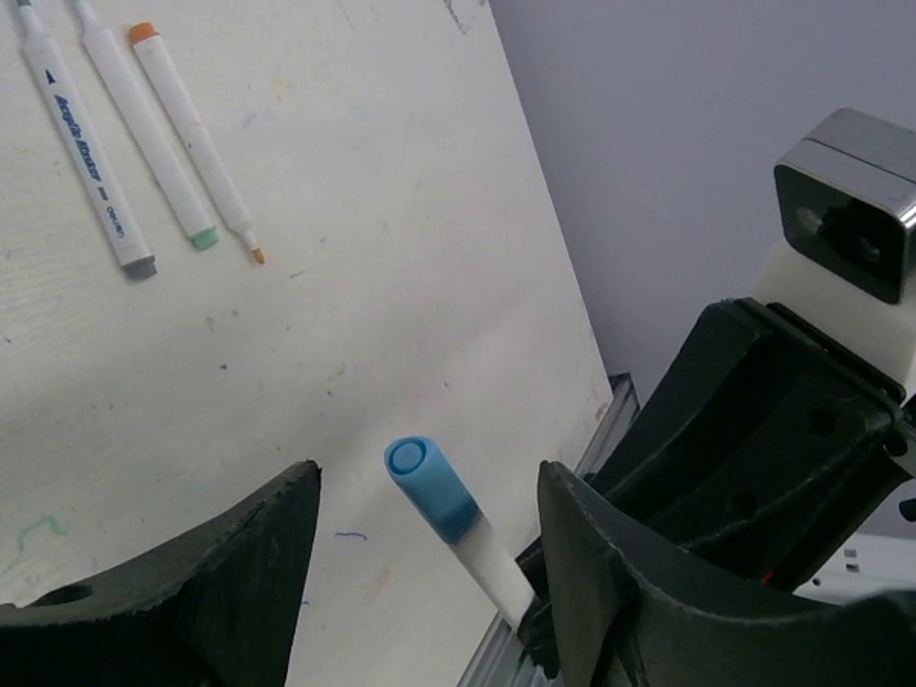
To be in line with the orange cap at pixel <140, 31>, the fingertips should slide 0.132 m left.
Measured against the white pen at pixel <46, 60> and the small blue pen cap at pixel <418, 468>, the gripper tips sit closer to the small blue pen cap.
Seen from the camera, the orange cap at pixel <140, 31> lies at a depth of 0.258 m.
